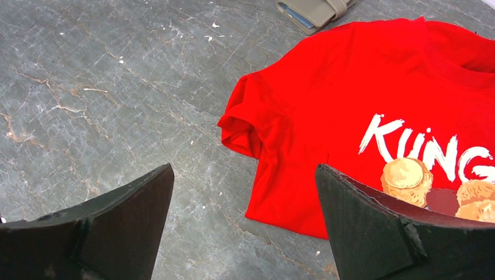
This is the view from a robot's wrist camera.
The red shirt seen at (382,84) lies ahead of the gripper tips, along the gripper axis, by 17.9 centimeters.
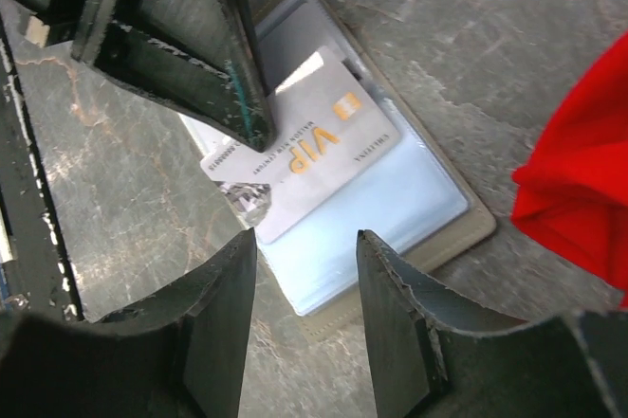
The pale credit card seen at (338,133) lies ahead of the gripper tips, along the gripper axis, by 5.8 centimeters.
